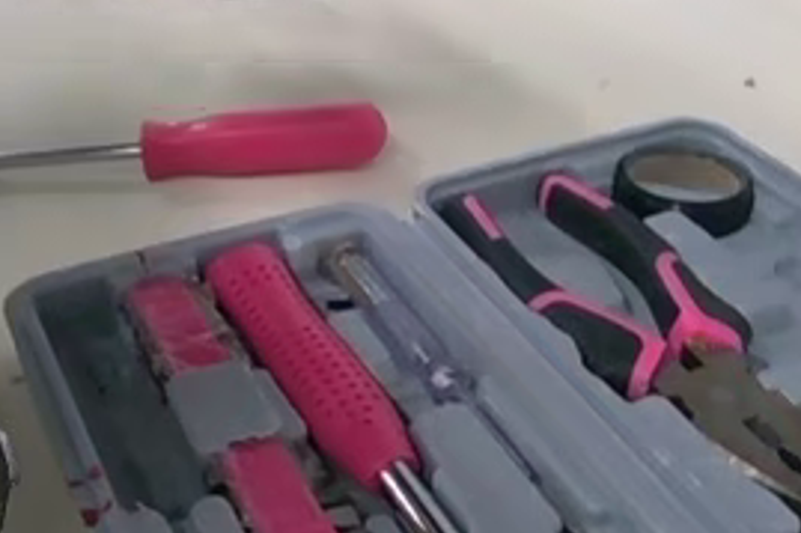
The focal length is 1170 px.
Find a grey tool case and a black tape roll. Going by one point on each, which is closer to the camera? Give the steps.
Grey tool case: pixel (594, 498), depth ≈ 26.5 cm
Black tape roll: pixel (701, 186), depth ≈ 36.3 cm
Depths: 26.5 < 36.3
Closer to the camera: grey tool case
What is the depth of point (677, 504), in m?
0.260
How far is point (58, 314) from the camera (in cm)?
32.7
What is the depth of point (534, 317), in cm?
31.4
